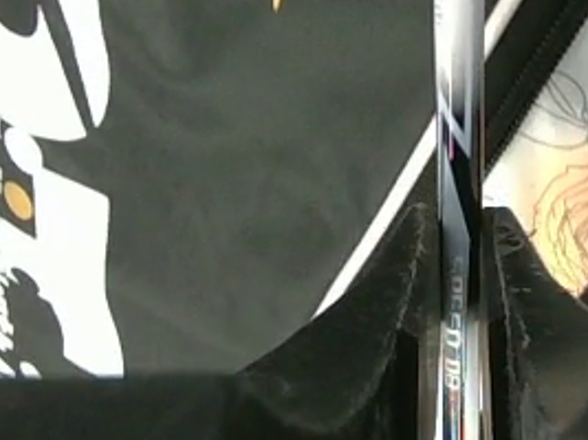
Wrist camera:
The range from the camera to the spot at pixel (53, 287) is 28 centimetres.
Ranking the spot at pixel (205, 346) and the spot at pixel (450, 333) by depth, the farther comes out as the spot at pixel (205, 346).
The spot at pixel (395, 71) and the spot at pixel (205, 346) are 12 centimetres apart.
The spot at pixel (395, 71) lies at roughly 16 centimetres from the camera.
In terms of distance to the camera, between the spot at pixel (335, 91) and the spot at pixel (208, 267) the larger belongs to the spot at pixel (208, 267).
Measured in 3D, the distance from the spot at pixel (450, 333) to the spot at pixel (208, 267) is 11 centimetres.
